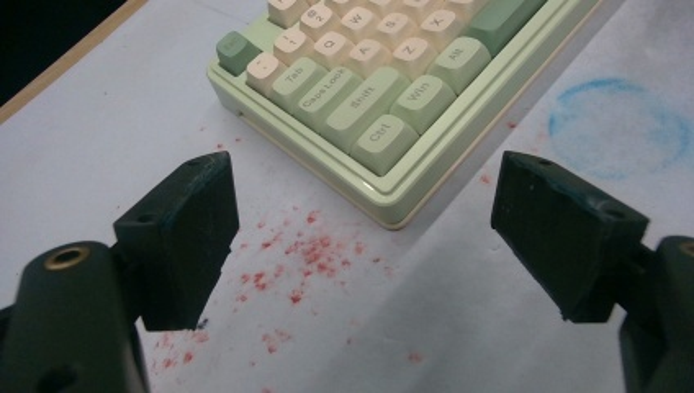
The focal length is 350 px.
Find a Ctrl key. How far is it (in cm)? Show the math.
Pixel: (387, 141)
Edges: (364, 165), (403, 123)
Size in pixels = √((403 − 364)² + (165 − 123)²) = 57 px
Real size ≈ 2.2 cm
Depth = focal length × real size ÷ size in pixels = 350 × 2.2 ÷ 57 = 13.5 cm
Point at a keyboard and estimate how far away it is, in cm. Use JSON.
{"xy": [374, 84], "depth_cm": 14.9}
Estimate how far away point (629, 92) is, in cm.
14.3
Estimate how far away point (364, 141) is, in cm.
13.7
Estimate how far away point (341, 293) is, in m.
0.14
